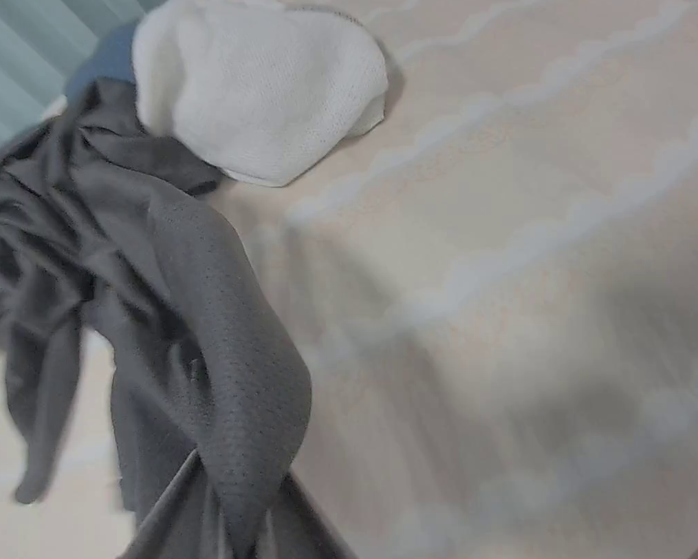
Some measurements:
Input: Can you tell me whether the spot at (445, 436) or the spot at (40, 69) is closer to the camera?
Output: The spot at (445, 436).
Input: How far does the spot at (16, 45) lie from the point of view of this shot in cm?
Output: 74.5cm.
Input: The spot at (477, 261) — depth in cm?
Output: 14.8cm.
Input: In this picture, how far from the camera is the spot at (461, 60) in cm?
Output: 20.3cm.
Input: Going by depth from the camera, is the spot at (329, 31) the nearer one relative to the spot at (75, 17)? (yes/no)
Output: Yes.
